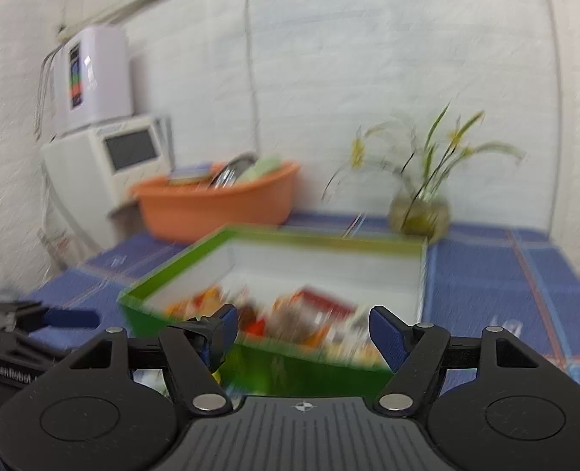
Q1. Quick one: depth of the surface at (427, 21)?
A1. About 0.465 m.

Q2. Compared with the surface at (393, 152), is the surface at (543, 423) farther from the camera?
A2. No.

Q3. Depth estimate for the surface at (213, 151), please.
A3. About 0.795 m.

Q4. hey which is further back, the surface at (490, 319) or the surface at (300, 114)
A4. The surface at (300, 114).

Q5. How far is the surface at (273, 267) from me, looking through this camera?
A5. About 0.448 m.

